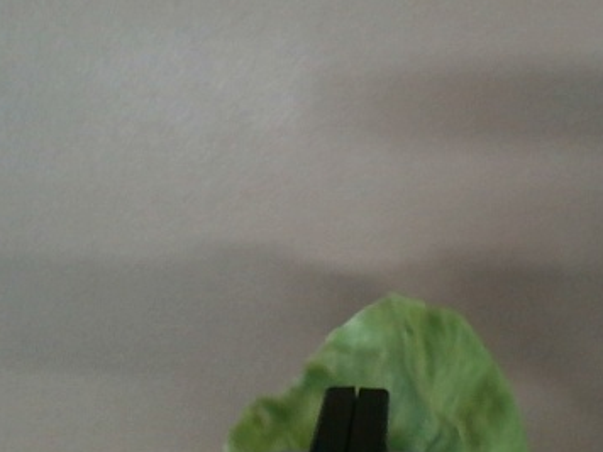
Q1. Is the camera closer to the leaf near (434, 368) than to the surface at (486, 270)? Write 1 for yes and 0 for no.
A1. 1

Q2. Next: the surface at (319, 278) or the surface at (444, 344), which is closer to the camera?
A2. The surface at (444, 344) is nearer the lens.

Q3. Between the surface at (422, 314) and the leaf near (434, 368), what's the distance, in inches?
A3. They're about 0.6 inches apart.

